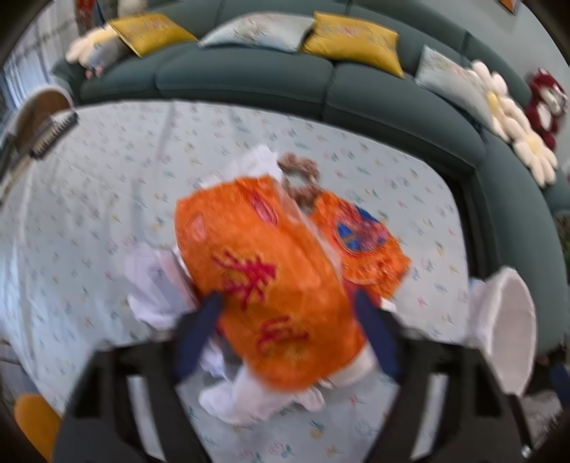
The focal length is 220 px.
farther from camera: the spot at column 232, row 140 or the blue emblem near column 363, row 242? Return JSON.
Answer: {"result": "spot at column 232, row 140"}
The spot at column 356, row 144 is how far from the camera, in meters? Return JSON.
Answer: {"result_m": 0.331}
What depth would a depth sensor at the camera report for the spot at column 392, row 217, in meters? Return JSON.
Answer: {"result_m": 0.267}
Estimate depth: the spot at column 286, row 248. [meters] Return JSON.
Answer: {"result_m": 0.111}
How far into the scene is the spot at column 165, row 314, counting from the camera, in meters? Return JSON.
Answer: {"result_m": 0.126}
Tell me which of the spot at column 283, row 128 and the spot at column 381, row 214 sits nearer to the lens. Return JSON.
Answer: {"result": "spot at column 381, row 214"}
